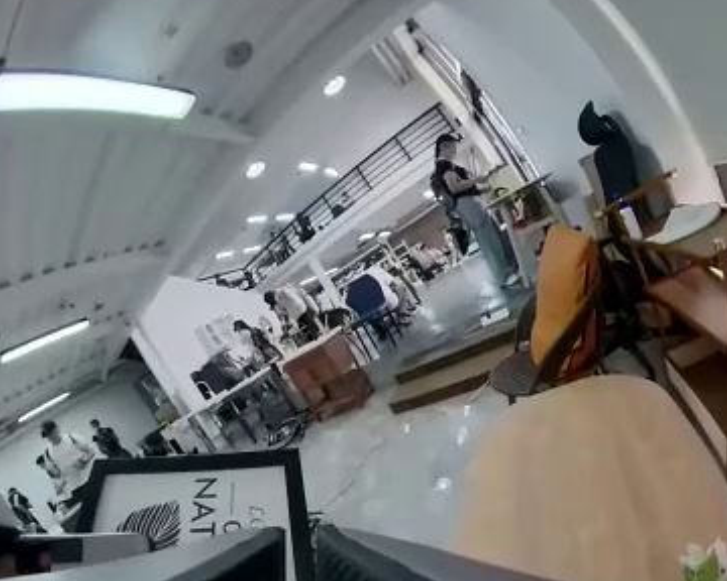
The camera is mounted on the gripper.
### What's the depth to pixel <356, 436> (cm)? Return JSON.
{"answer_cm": 223.5}

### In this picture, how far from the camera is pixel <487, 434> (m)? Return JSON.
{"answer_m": 0.792}

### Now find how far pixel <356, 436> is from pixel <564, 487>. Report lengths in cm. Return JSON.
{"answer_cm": 196.8}

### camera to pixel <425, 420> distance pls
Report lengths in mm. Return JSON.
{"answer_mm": 1975}

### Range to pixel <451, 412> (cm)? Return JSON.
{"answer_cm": 190.7}

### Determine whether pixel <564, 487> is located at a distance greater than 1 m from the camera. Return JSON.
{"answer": false}

